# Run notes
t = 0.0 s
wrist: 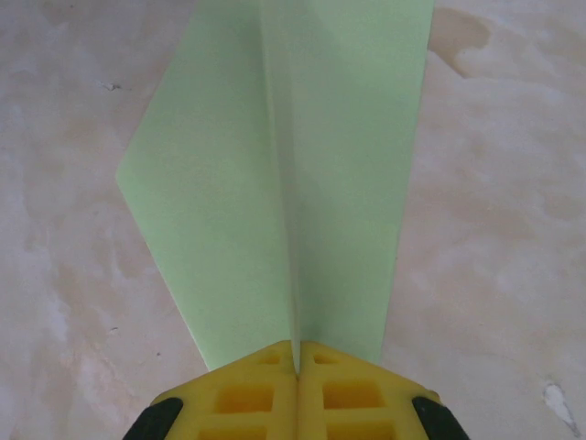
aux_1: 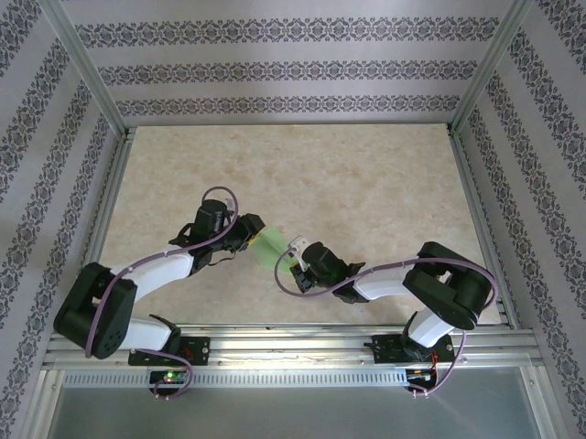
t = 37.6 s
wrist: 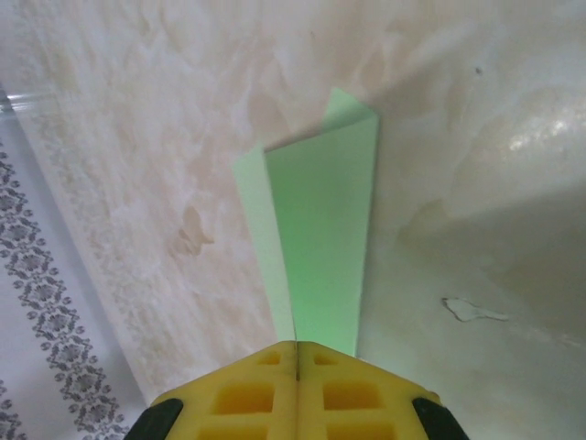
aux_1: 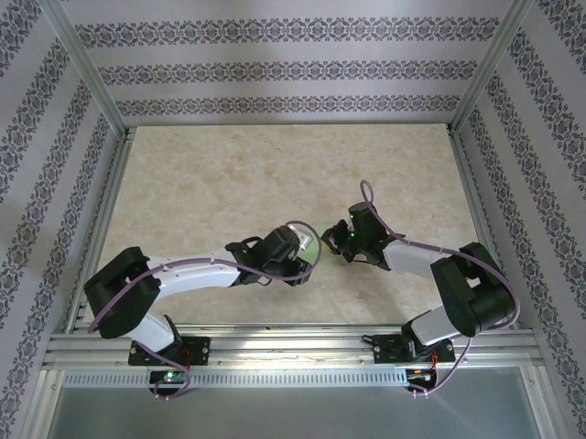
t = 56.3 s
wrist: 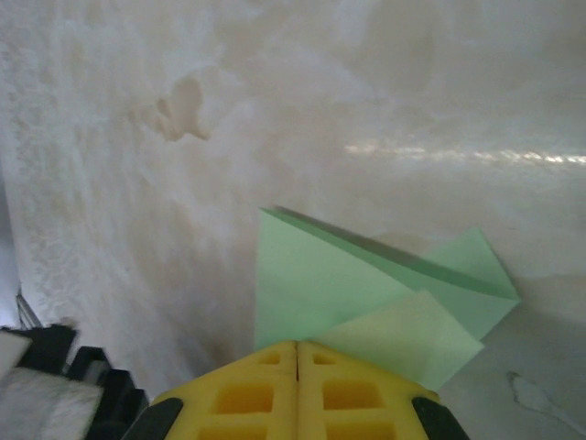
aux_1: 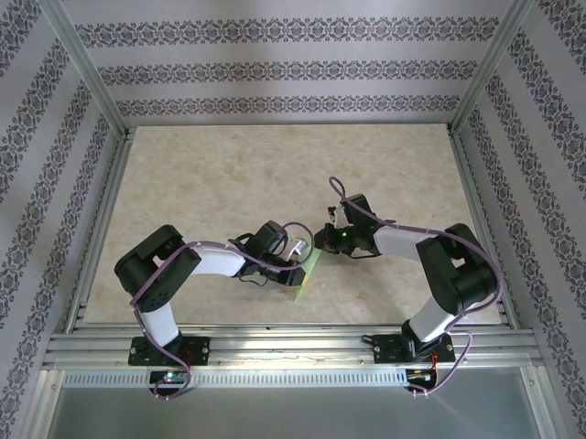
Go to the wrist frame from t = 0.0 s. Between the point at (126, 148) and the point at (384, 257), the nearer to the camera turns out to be the point at (384, 257).
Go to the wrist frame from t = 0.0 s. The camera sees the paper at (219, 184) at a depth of 121 mm.
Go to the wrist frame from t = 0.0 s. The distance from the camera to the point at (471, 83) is 127 mm.
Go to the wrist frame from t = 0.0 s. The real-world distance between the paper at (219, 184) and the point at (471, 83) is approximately 95 mm.
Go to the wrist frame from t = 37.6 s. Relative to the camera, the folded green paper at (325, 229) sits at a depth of 127 mm.
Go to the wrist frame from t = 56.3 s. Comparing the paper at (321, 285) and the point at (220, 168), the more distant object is the point at (220, 168).
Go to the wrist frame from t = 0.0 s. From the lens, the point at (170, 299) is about 110 mm away.
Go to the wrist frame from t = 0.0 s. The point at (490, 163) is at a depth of 116 mm.
